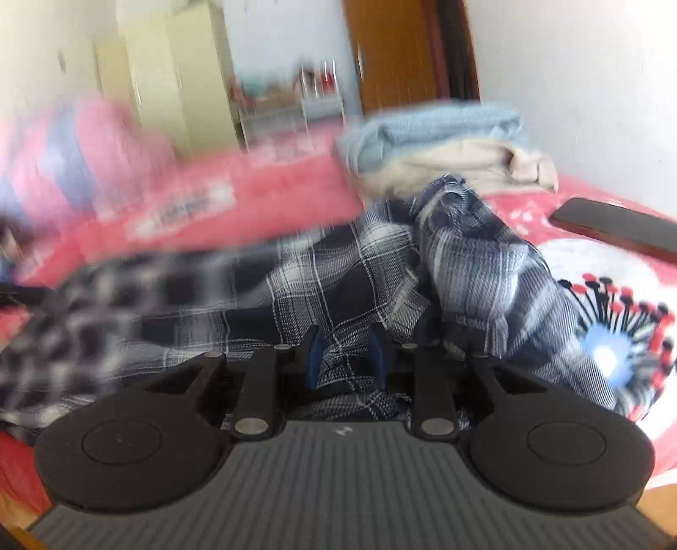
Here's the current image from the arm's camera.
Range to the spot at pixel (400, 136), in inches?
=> Looks like 11.3 inches.
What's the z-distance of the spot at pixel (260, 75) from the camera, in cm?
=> It's 219.3 centimeters away.
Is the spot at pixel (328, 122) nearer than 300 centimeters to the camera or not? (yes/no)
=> Yes.
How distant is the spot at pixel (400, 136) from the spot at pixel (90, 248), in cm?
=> About 62.1 centimeters, straight-line.
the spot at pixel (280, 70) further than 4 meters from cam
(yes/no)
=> No.
